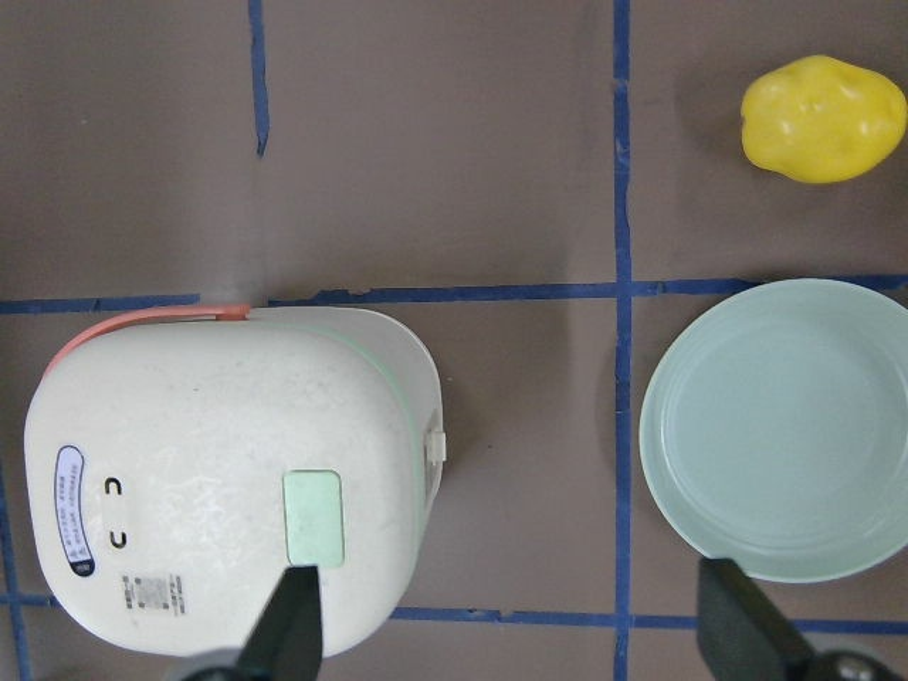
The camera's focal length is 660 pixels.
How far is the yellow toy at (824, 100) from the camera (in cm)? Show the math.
Real size ~ 7.2 cm
Edge pixels: (824, 56), (824, 183)
Apparent size = 183 - 56 = 127 px
Depth = focal length * real size / apparent size = 660 * 7.2 / 127 = 37.4 cm
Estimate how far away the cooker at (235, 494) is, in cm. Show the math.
Real size ~ 16.3 cm
Edge pixels: (235, 305), (235, 647)
Apparent size = 647 - 305 = 342 px
Depth = focal length * real size / apparent size = 660 * 16.3 / 342 = 31.5 cm
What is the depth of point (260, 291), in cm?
47.2
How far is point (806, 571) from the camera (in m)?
0.44
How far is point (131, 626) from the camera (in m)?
0.31
